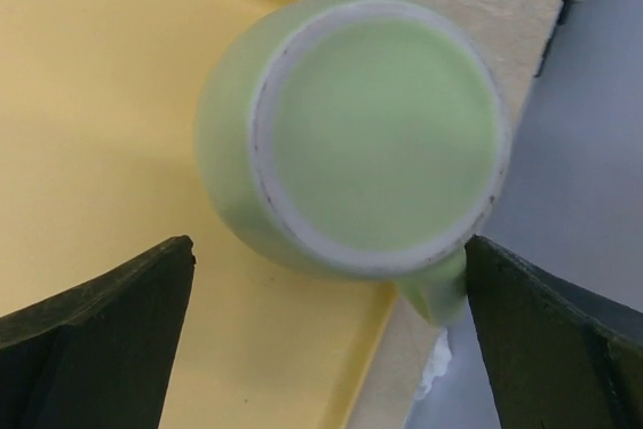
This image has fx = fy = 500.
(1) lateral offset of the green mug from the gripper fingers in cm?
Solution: 0.7 right
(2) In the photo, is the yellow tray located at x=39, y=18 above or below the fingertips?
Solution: Above
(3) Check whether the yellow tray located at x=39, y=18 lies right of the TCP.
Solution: No
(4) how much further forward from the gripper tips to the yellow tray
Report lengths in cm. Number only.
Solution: 7.9
